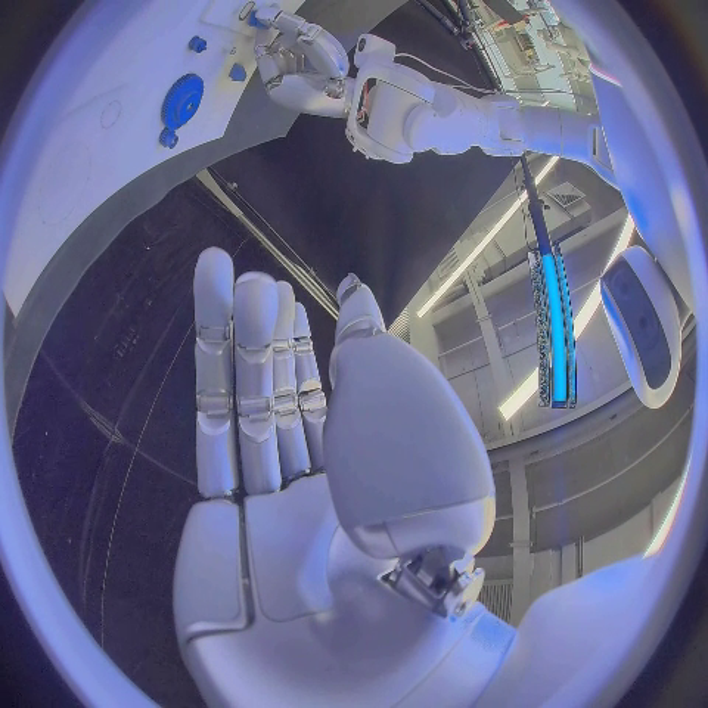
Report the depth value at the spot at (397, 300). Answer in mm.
From the viewpoint of this photo, the spot at (397, 300) is 1489 millimetres away.

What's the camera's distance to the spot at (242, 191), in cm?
Measured from the camera, the spot at (242, 191) is 84.4 centimetres away.

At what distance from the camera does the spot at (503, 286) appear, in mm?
The spot at (503, 286) lies at roughly 2418 millimetres from the camera.

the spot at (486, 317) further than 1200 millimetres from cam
Yes

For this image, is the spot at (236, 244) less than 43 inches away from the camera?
Yes

